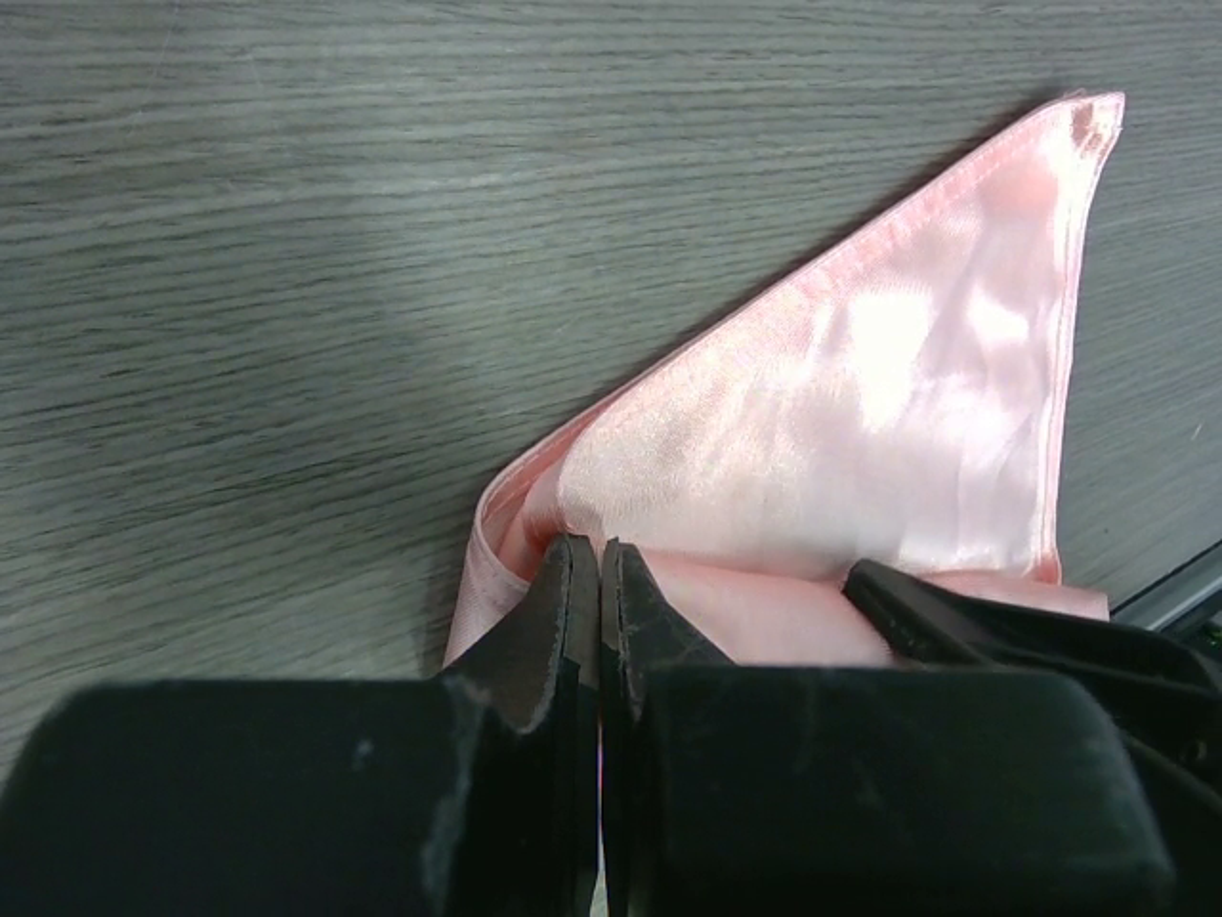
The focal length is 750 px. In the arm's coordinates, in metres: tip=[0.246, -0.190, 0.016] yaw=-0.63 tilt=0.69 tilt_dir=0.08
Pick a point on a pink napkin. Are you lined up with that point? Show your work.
Pink napkin: pixel (871, 411)
Going straight down, the gripper lands at: (577, 537)
Error right in the picture ~ 0.083 m
Error up in the picture ~ 0.012 m
Picture right, in the arm's axes = (cos(yaw), sin(yaw)) = (cos(-0.63), sin(-0.63)) = (0.808, -0.589)
Picture up, in the arm's axes = (-sin(yaw), cos(yaw)) = (0.589, 0.808)
Move = error right * picture right + error up * picture up = 0.083 * (0.808, -0.589) + 0.012 * (0.589, 0.808) = (0.074, -0.039) m
New position = tip + move = (0.246, -0.190) + (0.074, -0.039) = (0.320, -0.229) m
Length of the move = sqrt(0.074**2 + (-0.039)**2) = 0.084 m
Lined up (within 0.02 m)? 0.084 >= 0.02, so no
